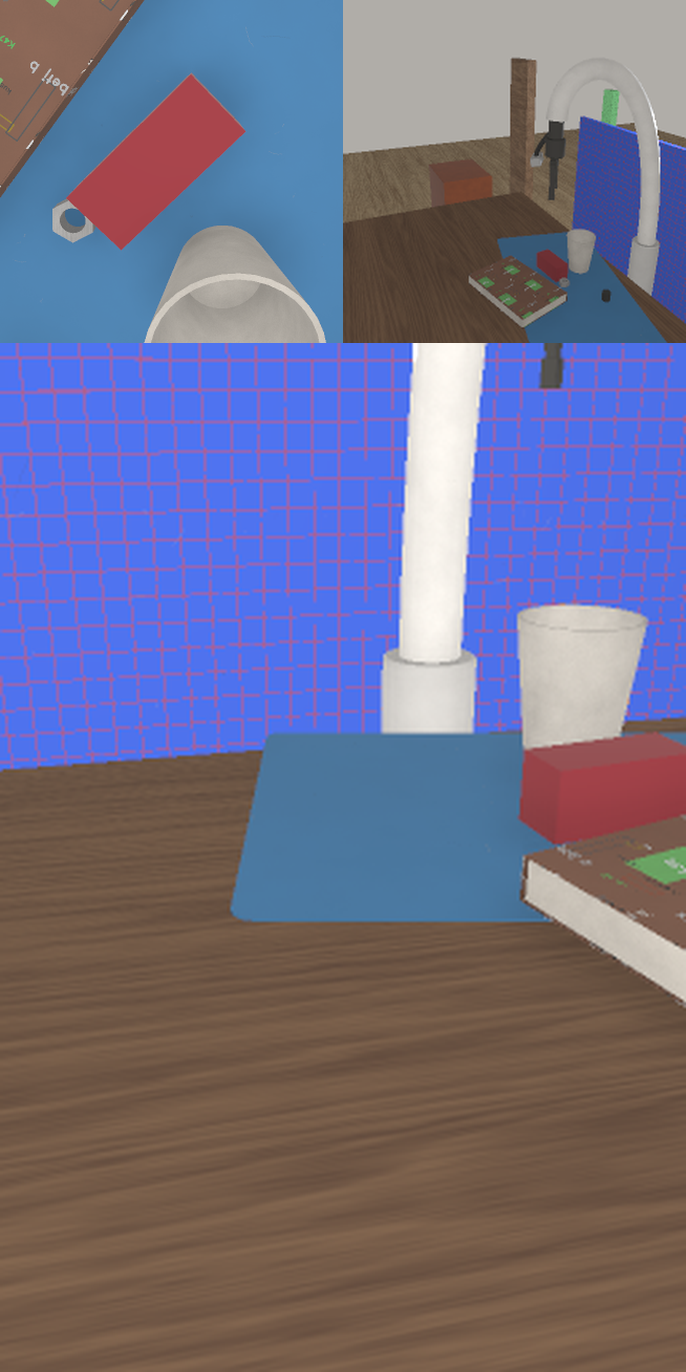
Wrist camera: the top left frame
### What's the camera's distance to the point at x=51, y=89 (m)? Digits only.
0.311

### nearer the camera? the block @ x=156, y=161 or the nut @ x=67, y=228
block

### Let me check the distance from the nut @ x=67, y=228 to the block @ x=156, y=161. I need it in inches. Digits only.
3.5

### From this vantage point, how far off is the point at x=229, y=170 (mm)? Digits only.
344

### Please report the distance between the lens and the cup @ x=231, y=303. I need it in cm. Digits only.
35.9

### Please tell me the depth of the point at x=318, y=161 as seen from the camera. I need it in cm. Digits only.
34.1

